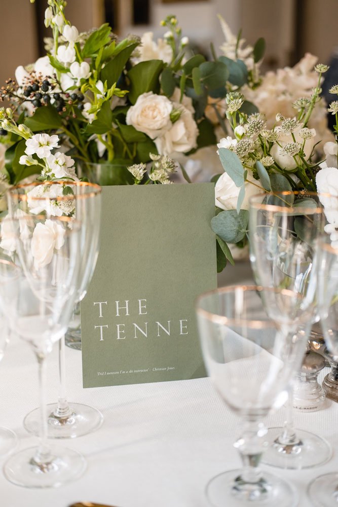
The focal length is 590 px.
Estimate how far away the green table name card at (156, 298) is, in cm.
88.2
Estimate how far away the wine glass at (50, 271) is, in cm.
75.7
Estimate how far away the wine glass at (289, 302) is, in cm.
71.9
